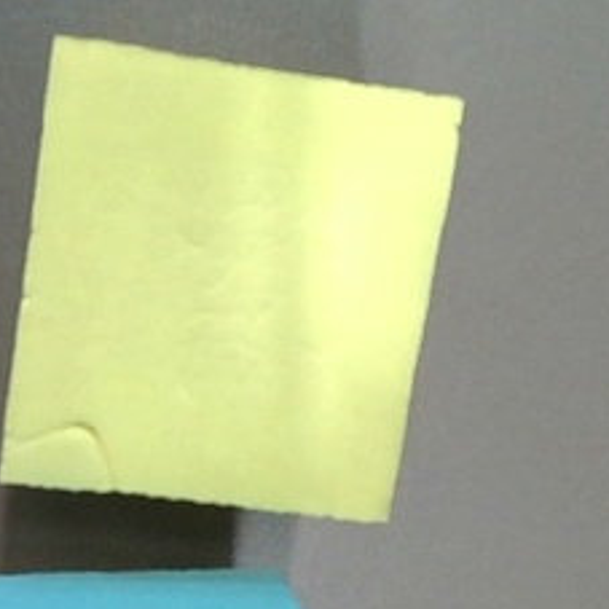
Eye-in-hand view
(1) Judging by the image, how wide do you think the yellow block at (x=234, y=240) is (inches)? Leave out the unit.
Solution: 2.3
